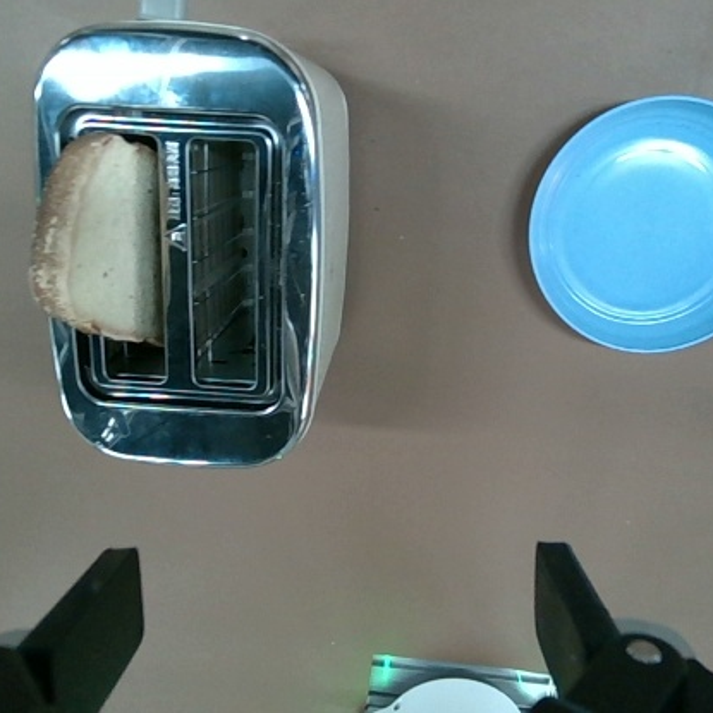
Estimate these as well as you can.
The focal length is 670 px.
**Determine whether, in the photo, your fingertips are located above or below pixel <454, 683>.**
above

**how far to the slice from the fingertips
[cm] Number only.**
22.4

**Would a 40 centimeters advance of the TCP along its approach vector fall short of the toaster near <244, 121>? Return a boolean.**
false

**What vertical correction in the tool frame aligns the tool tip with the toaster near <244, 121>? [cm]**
14.2 up

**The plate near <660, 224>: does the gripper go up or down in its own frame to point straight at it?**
up

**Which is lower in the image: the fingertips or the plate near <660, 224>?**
the fingertips

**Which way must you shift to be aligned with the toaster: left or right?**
left

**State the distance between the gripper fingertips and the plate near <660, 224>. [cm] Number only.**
44.2

